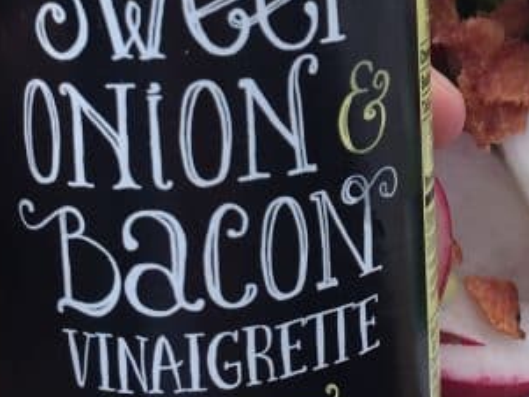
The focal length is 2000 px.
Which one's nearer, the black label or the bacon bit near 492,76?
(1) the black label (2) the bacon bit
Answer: (1) the black label
